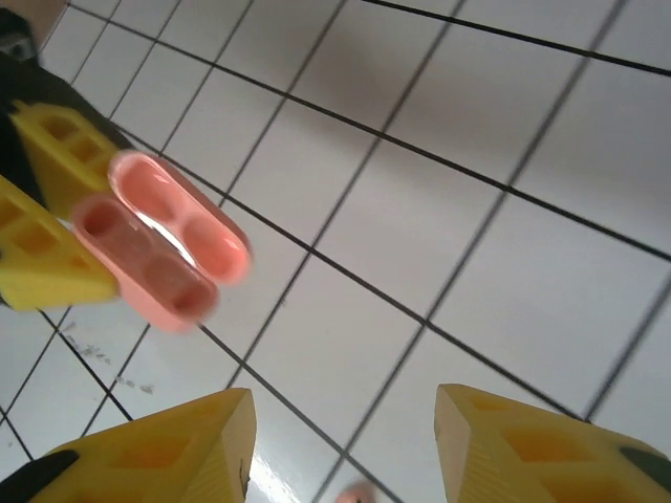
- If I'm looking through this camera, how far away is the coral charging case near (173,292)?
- The depth is 5.9 inches.
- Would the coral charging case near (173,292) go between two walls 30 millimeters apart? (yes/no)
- no
